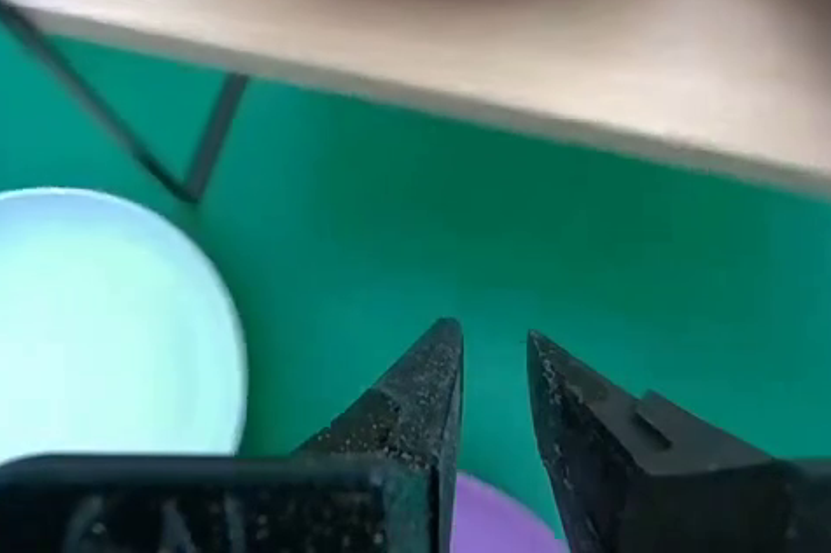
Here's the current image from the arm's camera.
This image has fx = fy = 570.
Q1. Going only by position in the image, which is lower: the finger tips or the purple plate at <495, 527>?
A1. the purple plate at <495, 527>

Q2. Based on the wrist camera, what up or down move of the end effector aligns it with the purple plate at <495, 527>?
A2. 139 millimeters down

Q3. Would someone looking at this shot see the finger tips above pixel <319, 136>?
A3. no

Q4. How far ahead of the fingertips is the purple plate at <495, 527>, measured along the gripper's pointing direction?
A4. 83 millimeters

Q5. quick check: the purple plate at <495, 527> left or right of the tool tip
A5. right

